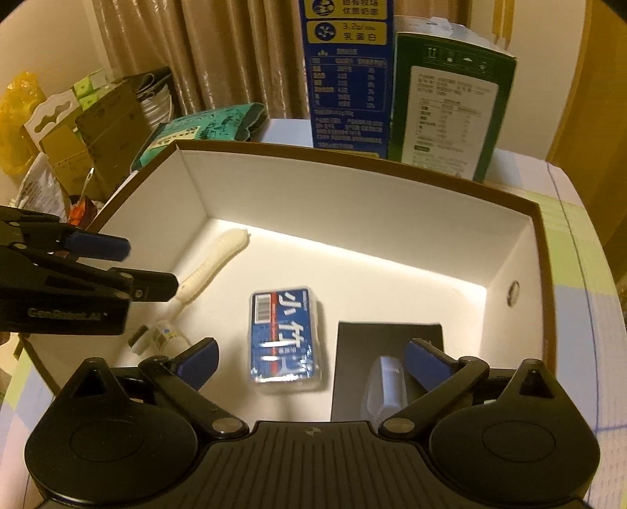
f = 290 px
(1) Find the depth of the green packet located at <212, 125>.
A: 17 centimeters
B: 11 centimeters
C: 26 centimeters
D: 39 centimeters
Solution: D
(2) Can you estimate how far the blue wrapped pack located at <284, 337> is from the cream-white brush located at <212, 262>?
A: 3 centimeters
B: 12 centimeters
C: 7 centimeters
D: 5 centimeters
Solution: B
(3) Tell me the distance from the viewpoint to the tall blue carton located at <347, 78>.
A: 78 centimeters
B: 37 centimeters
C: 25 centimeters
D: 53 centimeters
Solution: C
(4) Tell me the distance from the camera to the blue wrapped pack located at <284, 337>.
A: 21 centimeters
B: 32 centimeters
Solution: A
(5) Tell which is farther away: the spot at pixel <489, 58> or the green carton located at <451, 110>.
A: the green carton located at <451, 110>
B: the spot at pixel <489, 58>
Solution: A
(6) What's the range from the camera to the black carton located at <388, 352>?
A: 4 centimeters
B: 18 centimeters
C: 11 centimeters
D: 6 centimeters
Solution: B
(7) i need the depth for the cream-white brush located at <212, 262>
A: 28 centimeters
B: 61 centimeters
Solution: A
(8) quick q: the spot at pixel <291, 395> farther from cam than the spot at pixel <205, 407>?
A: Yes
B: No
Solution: A
